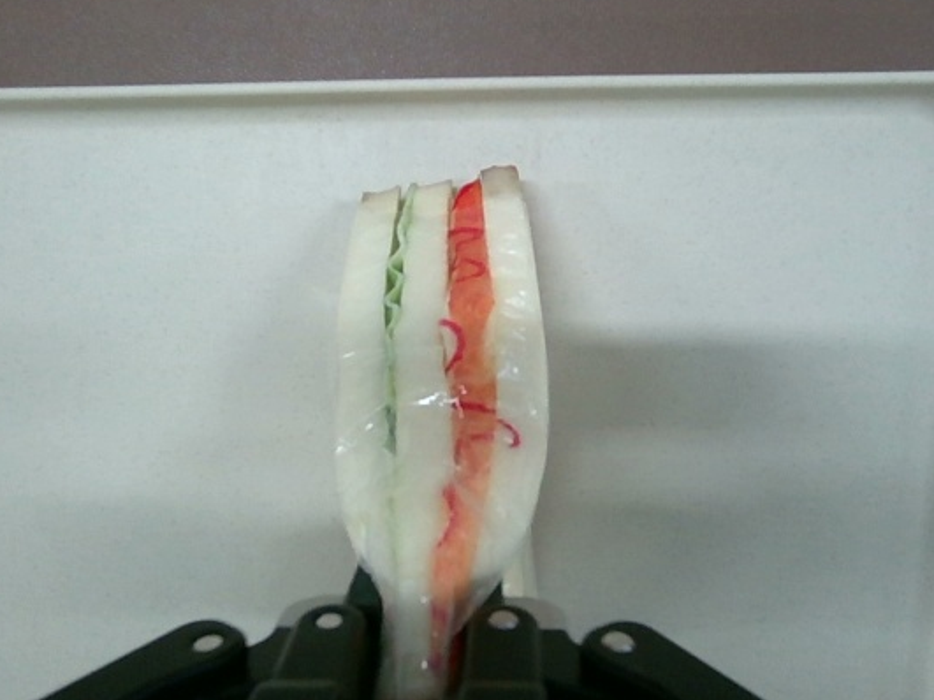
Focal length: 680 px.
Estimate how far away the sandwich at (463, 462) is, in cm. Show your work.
Actual size ≈ 4.3 cm
Edge pixels: (335, 462), (544, 462)
Size in pixels = 544 − 335 = 209 px
Distance from the camera = focal length × actual size / size in pixels = 680 × 4.3 / 209 = 14.0 cm
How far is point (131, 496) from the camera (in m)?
0.23
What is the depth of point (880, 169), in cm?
20.7
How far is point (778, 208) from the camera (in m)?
0.21
